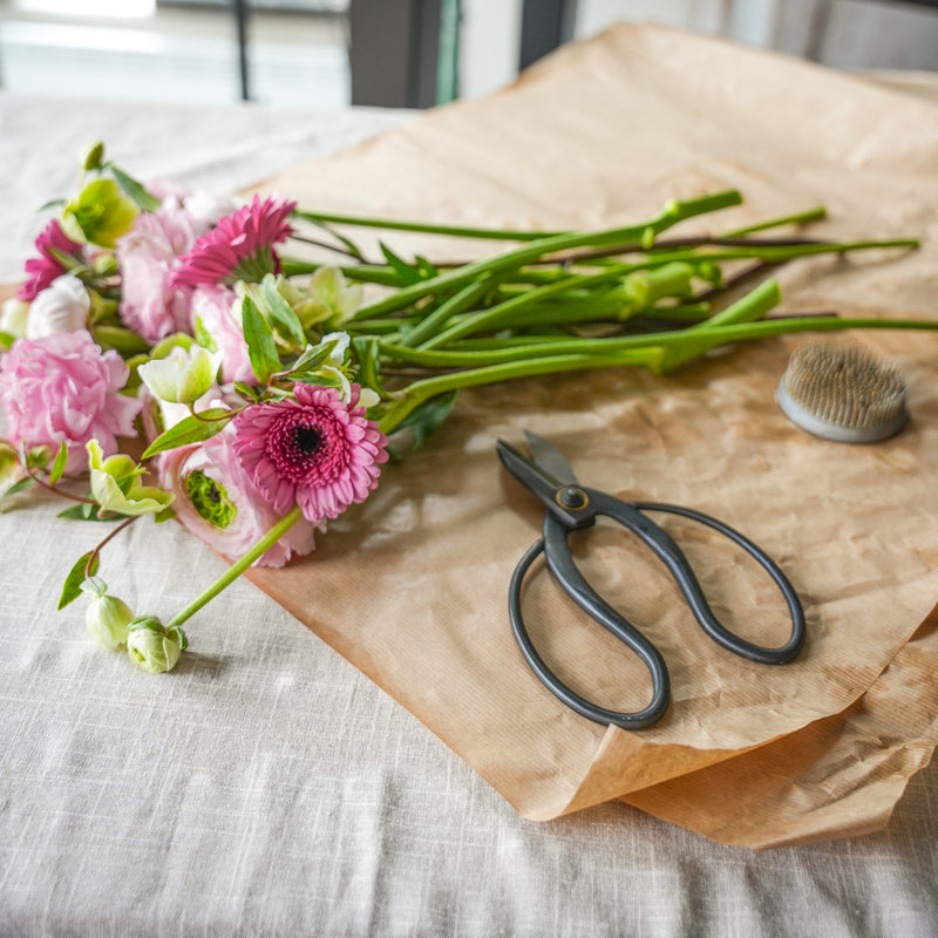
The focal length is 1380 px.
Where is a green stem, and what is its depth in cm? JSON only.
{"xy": [550, 246], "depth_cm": 79.9}
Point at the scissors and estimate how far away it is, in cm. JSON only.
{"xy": [571, 579], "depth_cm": 64.0}
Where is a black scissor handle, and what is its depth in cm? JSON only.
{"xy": [690, 578], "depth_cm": 64.1}
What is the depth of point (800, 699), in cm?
60.5
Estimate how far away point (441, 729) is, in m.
0.59
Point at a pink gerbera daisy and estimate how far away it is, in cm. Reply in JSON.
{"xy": [311, 450], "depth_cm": 63.4}
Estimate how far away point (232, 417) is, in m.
0.62
